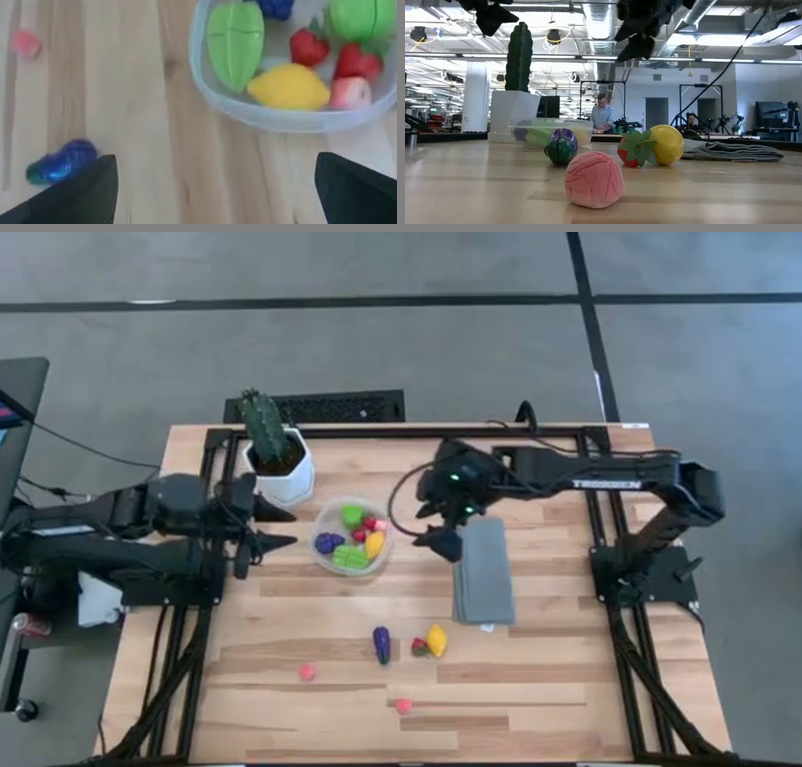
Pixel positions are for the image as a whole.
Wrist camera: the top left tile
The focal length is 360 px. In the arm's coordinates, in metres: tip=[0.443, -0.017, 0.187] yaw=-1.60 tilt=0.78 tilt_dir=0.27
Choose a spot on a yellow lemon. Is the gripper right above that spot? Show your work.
Yellow lemon: pixel (288, 86)
Going straight down, the gripper lands at: (266, 215)
Error right in the image: about 0.026 m
Error up in the image: about 0.089 m
Image right, in the arm's axes = (cos(yaw), sin(yaw)) = (cos(-1.60), sin(-1.60)) = (-0.029, -1.000)
Image up, in the arm's axes = (-sin(yaw), cos(yaw)) = (1.000, -0.029)
Move = error right * image right + error up * image up = 0.026 * (-0.029, -1.000) + 0.089 * (1.000, -0.029) = (0.088, -0.029) m
Target = tip + move = (0.443, -0.017) + (0.088, -0.029) = (0.531, -0.046) m
Distance to move = sqrt(0.088^2 + (-0.029)^2) = 0.093 m
Lined up (within 0.02 m)? 0.093 >= 0.02, so no
